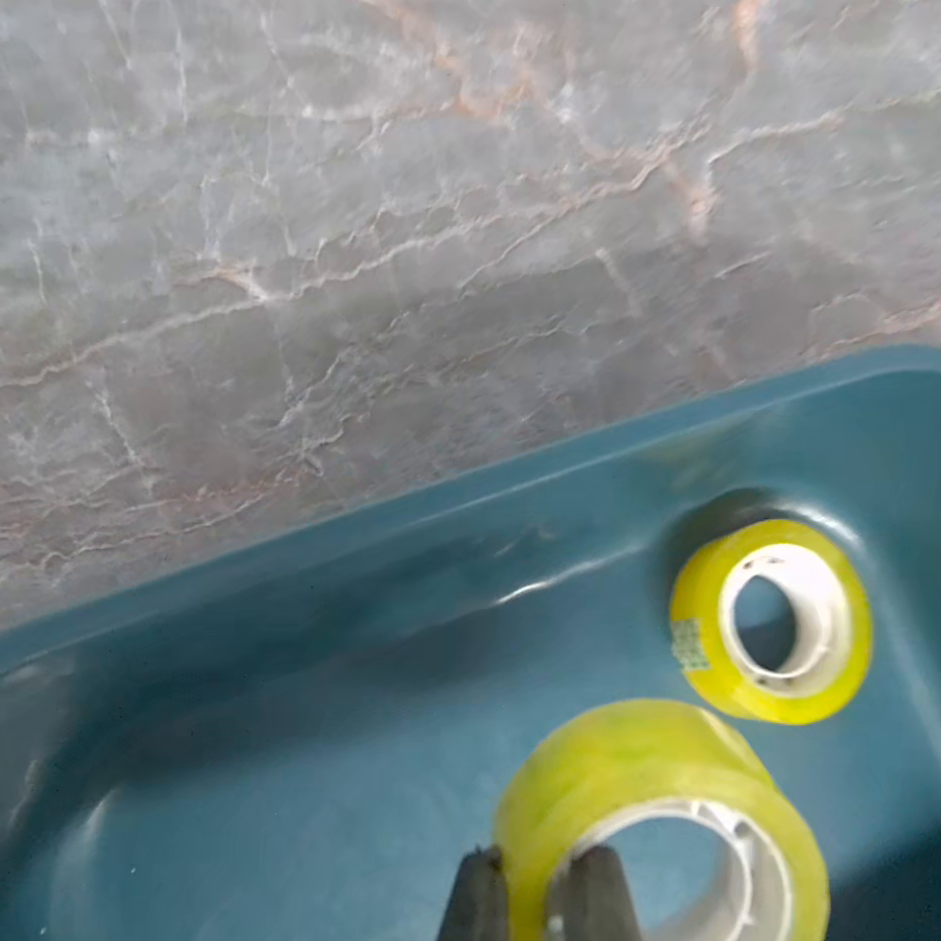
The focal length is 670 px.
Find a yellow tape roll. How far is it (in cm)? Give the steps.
Location: (781, 552)
Edge pixels: (671, 622), (871, 622)
Apparent size = 871 - 671 = 200 px
True size ~ 5.3 cm
Distance = focal length * true size / apparent size = 670 * 5.3 / 200 = 17.8 cm
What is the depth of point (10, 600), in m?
0.152
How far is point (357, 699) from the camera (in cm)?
15.9
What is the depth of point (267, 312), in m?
0.177
